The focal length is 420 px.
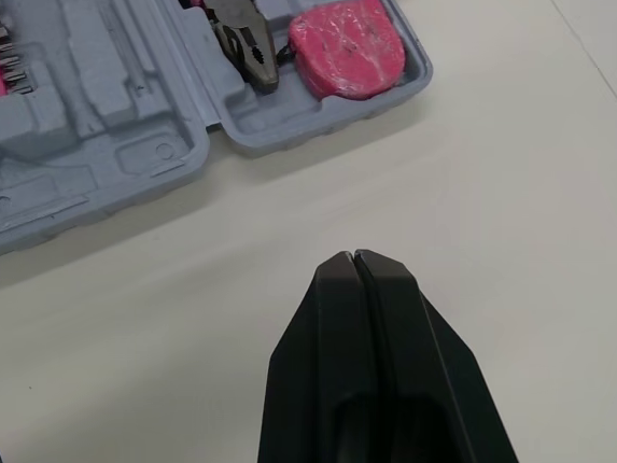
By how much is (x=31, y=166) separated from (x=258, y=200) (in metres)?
0.102

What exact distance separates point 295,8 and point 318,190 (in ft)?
0.329

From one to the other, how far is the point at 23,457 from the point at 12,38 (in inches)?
7.31

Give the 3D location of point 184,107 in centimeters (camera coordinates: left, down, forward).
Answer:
(5.6, -5.6, 19.2)

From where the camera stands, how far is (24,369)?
0.177 meters

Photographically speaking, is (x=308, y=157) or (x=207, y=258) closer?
(x=207, y=258)

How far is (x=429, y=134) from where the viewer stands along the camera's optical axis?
0.784 feet

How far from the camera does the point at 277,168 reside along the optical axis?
0.219m

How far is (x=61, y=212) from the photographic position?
0.560 feet

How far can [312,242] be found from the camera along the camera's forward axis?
0.694ft

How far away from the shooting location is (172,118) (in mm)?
204

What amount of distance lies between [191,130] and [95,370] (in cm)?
11.1

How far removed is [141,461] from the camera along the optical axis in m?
0.176

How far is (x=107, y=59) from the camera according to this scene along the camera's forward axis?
0.636ft

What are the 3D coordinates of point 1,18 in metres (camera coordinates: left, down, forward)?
(0.143, -0.099, 0.198)

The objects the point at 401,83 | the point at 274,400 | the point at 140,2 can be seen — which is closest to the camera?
the point at 274,400

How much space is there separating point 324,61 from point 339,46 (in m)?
0.013

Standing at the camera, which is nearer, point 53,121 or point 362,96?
point 53,121

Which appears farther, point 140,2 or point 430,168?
point 430,168

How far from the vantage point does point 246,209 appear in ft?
0.687

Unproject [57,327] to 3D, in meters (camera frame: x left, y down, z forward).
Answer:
(0.107, 0.041, 0.182)

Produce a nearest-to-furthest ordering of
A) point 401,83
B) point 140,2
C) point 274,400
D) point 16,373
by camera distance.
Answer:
point 274,400 < point 16,373 < point 140,2 < point 401,83

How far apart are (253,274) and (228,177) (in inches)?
1.99
